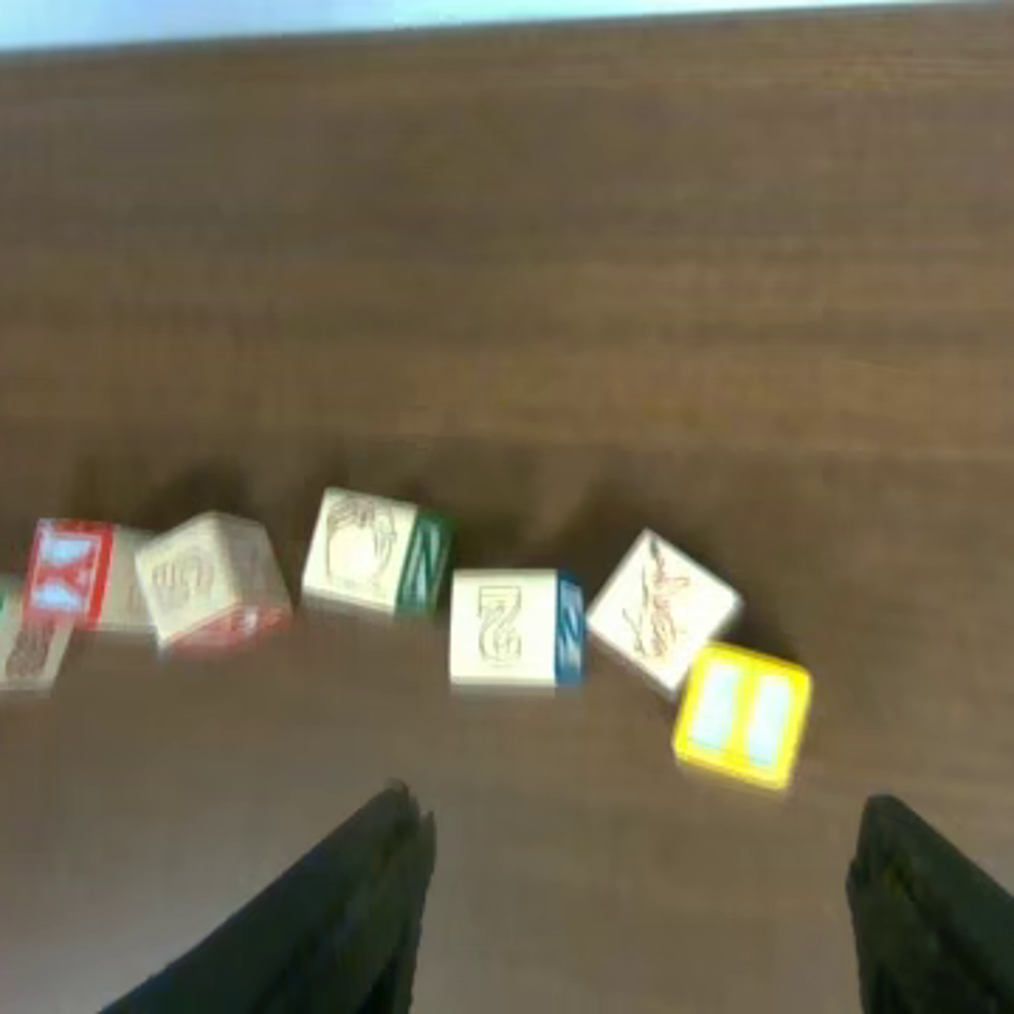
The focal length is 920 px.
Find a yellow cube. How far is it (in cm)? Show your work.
Pixel: (745, 705)
Opposite edges: (727, 775), (757, 655)
Size in the image = sqrt((757 - 727)**2 + (775 - 655)**2) = 124 px
True size ~ 3.2 cm
Distance from the camera = focal length * true size / size in the image = 920 * 3.2 / 124 = 23.7 cm
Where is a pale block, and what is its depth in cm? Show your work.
Pixel: (663, 609)
Opposite edges: (626, 659), (697, 564)
Size in the image = sqrt((697 - 626)**2 + (659 - 564)**2) = 119 px
True size ~ 3.1 cm
Distance from the camera = focal length * true size / size in the image = 920 * 3.1 / 119 = 24.0 cm
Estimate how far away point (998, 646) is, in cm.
25.2
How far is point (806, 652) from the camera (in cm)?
26.2
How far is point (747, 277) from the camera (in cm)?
28.5
